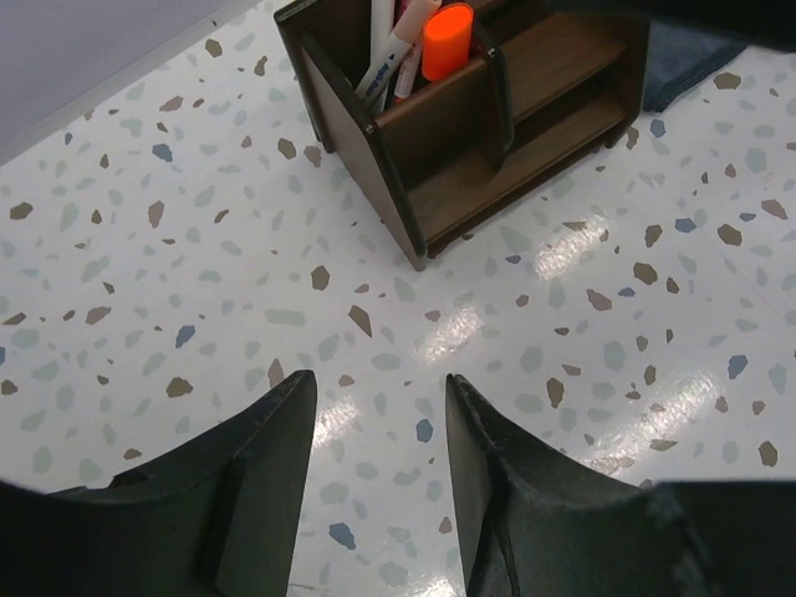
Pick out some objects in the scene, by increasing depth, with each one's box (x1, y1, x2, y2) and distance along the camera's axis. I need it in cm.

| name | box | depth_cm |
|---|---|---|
| orange cylinder | [422, 2, 474, 81] | 23.2 |
| white marker pen | [356, 0, 442, 108] | 24.2 |
| white marker pen | [394, 39, 423, 102] | 28.2 |
| brown wooden desk organizer | [276, 0, 648, 270] | 29.4 |

